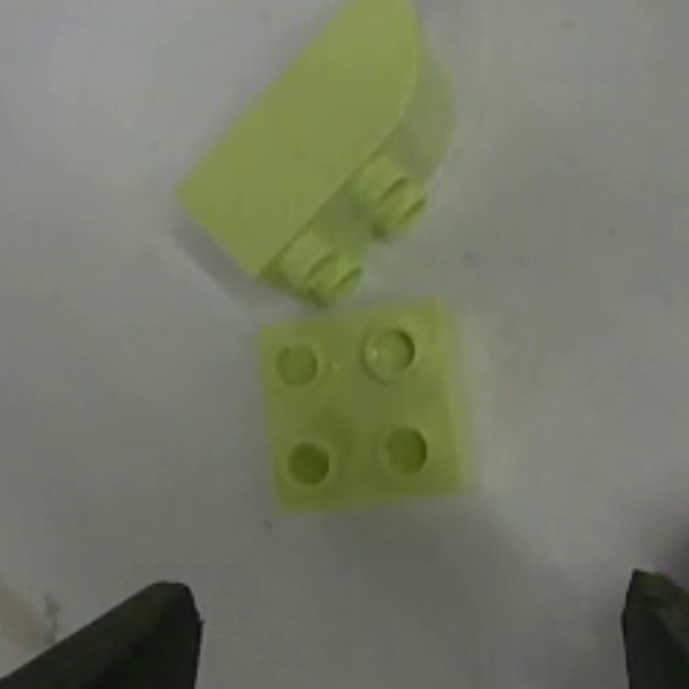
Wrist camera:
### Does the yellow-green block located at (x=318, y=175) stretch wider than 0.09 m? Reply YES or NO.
NO

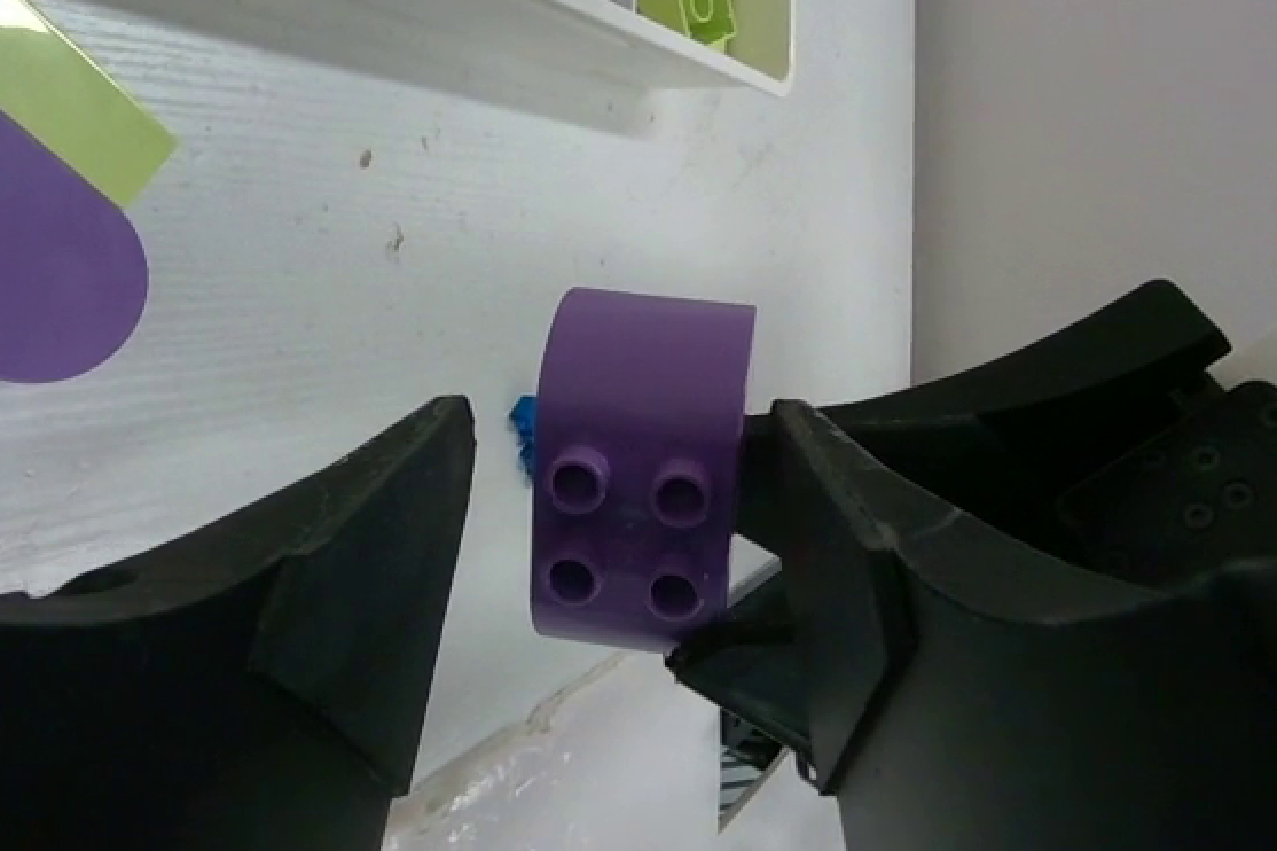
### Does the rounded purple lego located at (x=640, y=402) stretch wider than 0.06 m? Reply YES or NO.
NO

